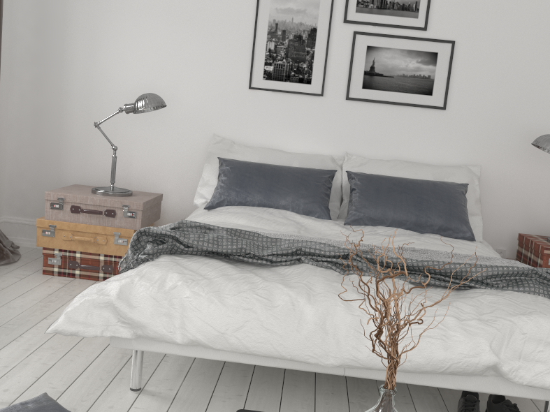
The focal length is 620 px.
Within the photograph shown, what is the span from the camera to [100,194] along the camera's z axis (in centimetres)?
410

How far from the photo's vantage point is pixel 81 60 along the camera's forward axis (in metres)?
4.60

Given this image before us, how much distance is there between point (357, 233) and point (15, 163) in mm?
2717

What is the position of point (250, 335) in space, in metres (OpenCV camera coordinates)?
(-0.09, 0.48, 2.32)

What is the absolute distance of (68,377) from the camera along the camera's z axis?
262 cm

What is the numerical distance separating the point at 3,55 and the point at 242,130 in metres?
1.82

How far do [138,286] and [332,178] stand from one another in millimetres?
2067

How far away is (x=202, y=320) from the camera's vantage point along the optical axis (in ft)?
7.68

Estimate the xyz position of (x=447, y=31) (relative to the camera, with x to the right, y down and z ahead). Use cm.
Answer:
(123, -124, 439)

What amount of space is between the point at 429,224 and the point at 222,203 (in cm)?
131

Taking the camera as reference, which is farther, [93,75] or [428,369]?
[93,75]

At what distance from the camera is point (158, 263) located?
2.57m

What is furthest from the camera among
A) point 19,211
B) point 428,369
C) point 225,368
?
point 19,211

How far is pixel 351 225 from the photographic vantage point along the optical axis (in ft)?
12.8

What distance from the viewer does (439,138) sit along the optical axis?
14.7 ft

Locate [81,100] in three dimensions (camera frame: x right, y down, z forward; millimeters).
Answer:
(-1444, -790, 4635)

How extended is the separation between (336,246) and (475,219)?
1703 millimetres

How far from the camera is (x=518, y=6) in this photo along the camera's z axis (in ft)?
14.2

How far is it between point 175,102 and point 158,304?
2.51 meters

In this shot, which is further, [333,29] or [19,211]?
[19,211]

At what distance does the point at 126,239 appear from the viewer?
4.01m

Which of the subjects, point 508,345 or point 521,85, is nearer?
point 508,345

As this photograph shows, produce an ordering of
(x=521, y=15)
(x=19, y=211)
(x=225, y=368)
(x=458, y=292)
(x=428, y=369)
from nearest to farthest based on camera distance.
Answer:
(x=428, y=369), (x=458, y=292), (x=225, y=368), (x=521, y=15), (x=19, y=211)
